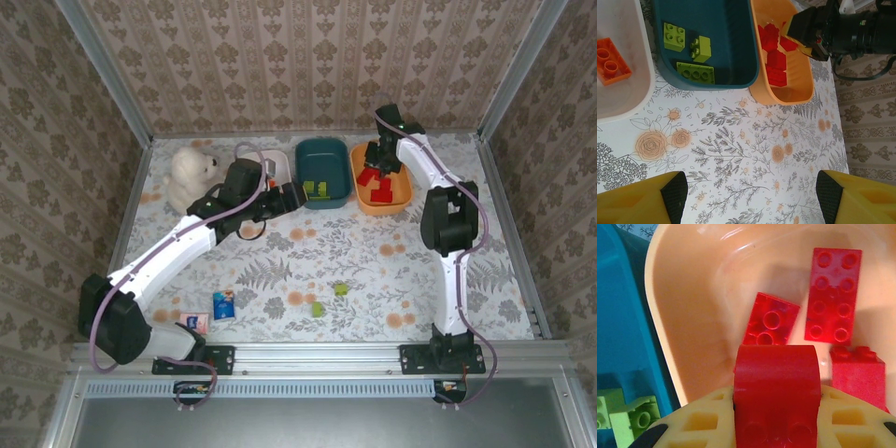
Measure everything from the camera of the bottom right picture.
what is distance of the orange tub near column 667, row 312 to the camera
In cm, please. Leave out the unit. 12.6
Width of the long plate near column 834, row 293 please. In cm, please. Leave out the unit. 3.1
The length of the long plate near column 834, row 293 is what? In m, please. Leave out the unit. 0.062
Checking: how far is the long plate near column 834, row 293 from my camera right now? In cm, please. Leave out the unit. 14.1
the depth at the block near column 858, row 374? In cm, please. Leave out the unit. 13.1
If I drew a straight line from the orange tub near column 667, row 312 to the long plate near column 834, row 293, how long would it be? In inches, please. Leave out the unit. 4.2
